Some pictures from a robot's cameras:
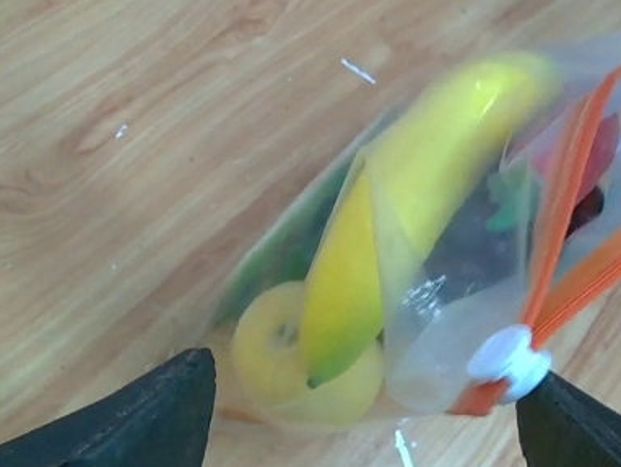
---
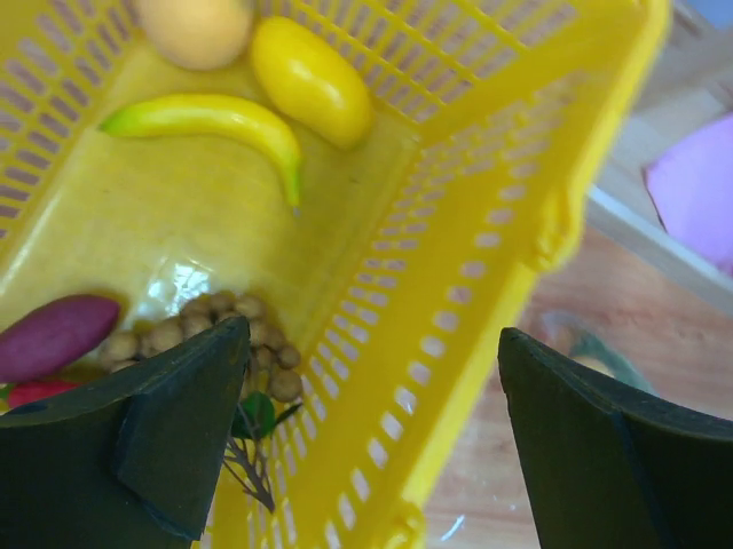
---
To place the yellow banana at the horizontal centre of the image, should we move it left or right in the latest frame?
right
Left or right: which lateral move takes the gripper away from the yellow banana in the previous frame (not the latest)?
left
